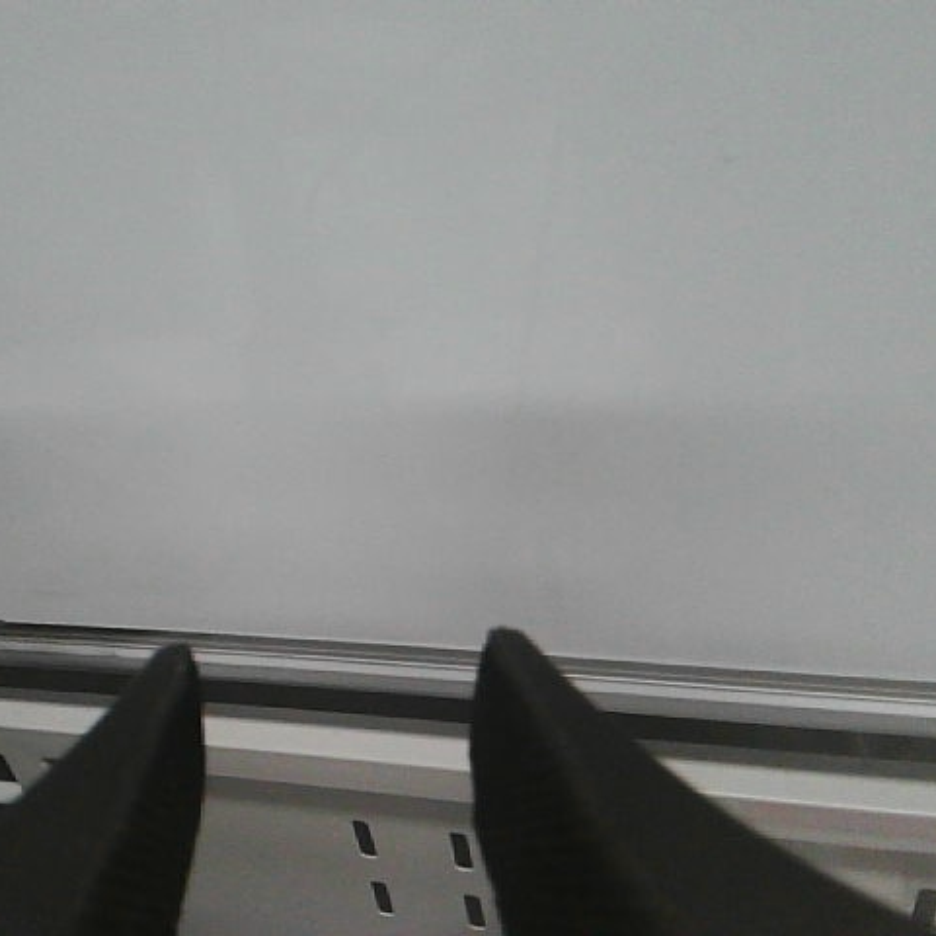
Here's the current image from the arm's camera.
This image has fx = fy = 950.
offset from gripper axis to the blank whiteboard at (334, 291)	Left by 0 centimeters and up by 2 centimeters
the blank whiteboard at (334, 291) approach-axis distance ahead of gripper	15 centimeters
